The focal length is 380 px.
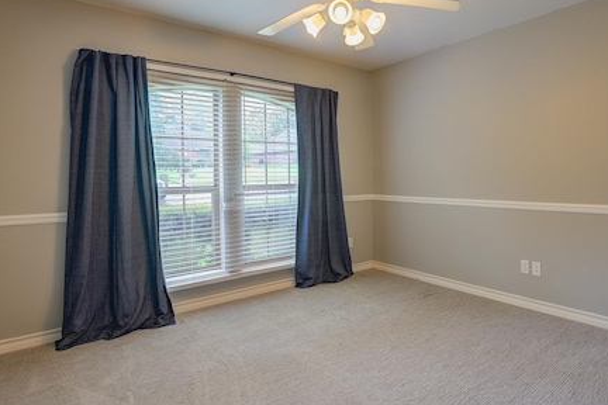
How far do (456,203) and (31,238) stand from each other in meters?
3.45

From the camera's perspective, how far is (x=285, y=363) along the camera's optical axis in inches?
96.5

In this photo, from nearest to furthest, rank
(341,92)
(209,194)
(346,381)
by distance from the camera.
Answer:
(346,381), (209,194), (341,92)

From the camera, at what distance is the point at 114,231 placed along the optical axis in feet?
10.1

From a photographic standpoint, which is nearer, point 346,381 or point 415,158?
point 346,381

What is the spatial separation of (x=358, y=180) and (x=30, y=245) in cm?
301

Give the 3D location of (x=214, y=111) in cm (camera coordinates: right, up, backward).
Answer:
(-78, 84, -355)

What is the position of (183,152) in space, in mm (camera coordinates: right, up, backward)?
(-1003, 443, -3421)

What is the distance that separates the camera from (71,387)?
7.77 feet

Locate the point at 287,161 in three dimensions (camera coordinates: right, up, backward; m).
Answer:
(-0.14, 0.44, -3.99)

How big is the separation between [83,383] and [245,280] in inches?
63.5

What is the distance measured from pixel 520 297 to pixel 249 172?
8.90ft

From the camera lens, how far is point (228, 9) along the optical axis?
2961 millimetres

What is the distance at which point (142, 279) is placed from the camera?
126 inches

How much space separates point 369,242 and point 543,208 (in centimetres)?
214

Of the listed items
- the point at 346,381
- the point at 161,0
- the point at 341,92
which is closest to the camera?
the point at 346,381

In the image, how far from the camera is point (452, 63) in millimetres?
3530

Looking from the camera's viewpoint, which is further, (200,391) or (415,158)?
(415,158)

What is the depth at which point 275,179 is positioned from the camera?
3921mm

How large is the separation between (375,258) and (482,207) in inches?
64.1

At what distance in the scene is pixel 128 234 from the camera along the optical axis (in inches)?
122

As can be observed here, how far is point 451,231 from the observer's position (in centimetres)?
370

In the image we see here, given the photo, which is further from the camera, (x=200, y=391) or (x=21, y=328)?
(x=21, y=328)
